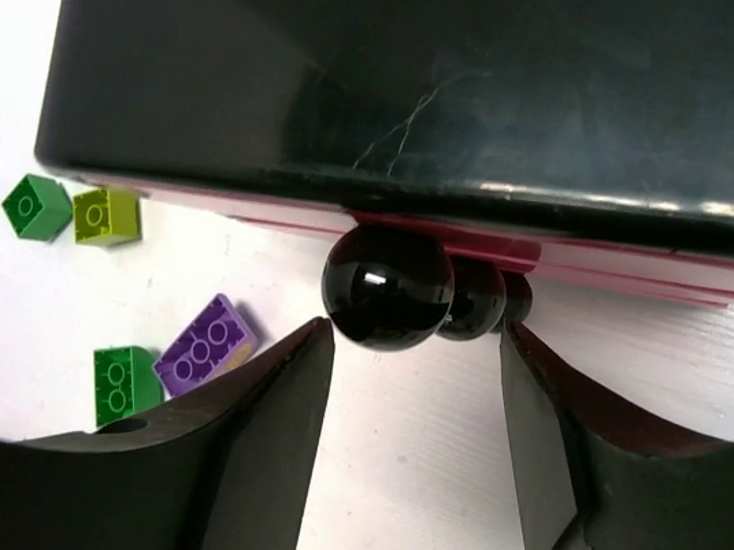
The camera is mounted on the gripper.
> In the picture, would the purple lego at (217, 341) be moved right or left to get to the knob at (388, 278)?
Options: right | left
right
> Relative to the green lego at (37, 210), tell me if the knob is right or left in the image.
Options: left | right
right
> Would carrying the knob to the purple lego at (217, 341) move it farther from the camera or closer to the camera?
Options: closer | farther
farther
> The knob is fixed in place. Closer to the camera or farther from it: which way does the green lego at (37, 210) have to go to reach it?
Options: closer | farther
closer
